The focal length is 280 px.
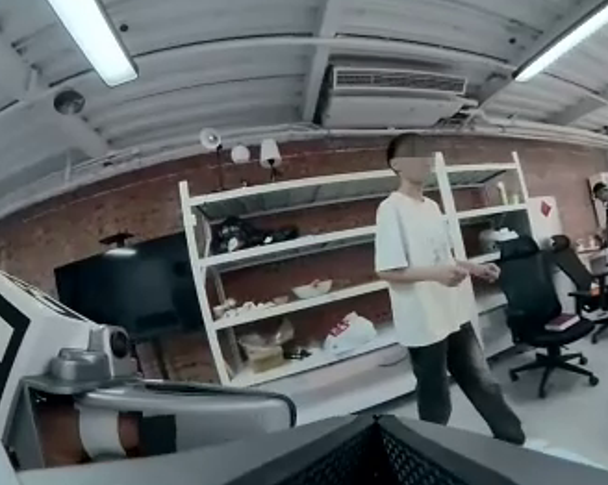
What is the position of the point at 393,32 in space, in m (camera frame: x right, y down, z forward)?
(0.589, -1.650, 1.874)

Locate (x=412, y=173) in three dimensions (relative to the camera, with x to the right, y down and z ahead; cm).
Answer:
(46.0, -31.7, 116.0)

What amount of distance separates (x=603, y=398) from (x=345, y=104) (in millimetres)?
2911

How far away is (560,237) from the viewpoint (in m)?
2.101

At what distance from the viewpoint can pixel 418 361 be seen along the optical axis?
1034mm

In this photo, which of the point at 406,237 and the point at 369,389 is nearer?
the point at 406,237

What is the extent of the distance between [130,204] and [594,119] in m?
6.250

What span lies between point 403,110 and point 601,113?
3543 millimetres

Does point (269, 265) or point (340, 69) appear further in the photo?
point (269, 265)

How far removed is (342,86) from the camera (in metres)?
2.078

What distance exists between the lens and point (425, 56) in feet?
6.988

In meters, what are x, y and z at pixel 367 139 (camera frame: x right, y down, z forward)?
(0.626, -1.085, 2.833)

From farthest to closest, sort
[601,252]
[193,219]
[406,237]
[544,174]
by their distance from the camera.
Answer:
[544,174], [601,252], [193,219], [406,237]

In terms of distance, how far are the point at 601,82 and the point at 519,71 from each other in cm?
193.3

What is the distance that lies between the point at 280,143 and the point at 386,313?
1929 millimetres

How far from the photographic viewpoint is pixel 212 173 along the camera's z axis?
2.649 m

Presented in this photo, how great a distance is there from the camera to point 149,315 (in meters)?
2.017

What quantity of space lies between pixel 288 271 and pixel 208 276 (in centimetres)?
67.7

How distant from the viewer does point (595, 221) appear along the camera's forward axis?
295.8cm

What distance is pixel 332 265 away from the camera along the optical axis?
2.532 metres

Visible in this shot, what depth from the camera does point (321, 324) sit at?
2.414 m

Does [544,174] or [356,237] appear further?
[544,174]

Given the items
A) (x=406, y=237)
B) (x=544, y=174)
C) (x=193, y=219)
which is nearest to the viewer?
(x=406, y=237)
